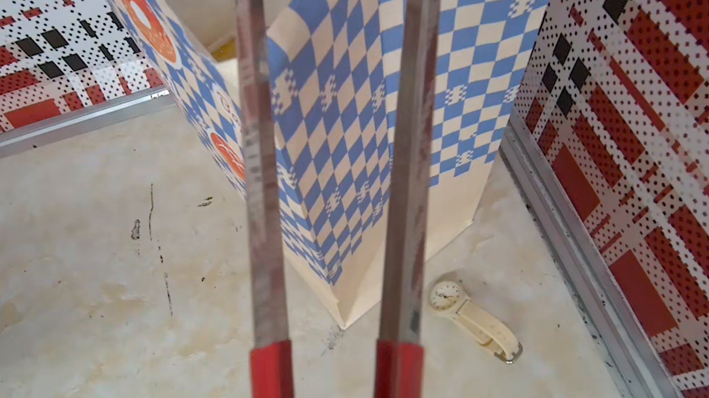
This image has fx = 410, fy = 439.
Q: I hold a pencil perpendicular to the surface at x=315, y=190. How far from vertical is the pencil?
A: 88°
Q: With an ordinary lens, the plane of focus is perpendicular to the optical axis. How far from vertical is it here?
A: 60°
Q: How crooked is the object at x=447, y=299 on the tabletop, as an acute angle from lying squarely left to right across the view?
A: 50°
